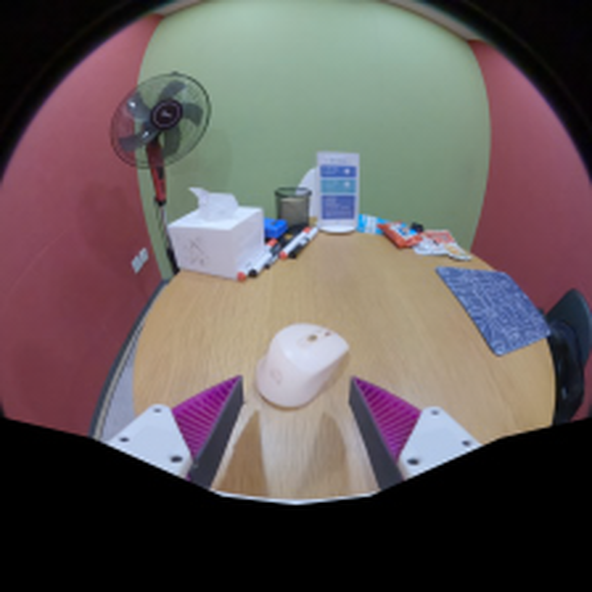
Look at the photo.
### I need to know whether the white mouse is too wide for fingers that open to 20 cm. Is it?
no

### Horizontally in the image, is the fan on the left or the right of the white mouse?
left

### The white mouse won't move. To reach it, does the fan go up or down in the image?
down

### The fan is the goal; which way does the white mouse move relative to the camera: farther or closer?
farther

